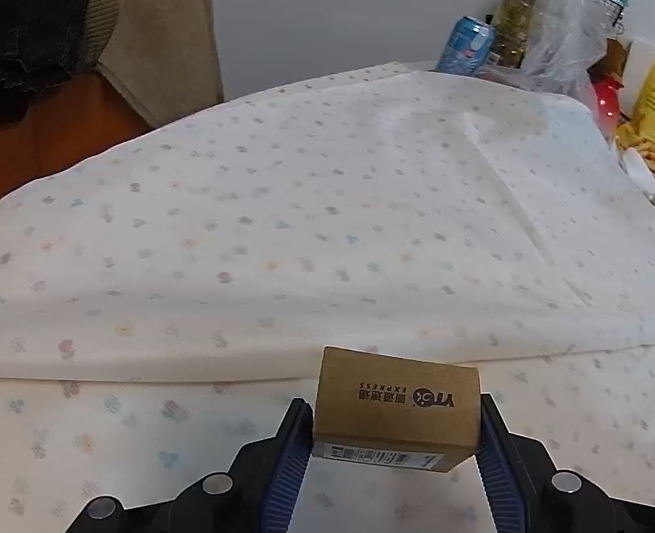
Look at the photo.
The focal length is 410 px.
Is pixel (318, 58) farther from the camera than pixel (393, 84), or is it the other way around?
Options: pixel (318, 58) | pixel (393, 84)
pixel (318, 58)

Is pixel (344, 154) farther from the camera than pixel (471, 240), or is it the other way around?
Options: pixel (471, 240) | pixel (344, 154)
pixel (344, 154)

Is pixel (559, 414) farther from the camera than pixel (219, 376), or is it the other way around?
Options: pixel (219, 376) | pixel (559, 414)
pixel (559, 414)

How much distance separates the camera from pixel (418, 89)?
Options: 47.1 cm | 103.2 cm
47.1 cm

If I drew a straight line from pixel (344, 154) to pixel (471, 240), how long would it be?
Options: 7.2 cm | 19.9 cm | 11.9 cm
11.9 cm

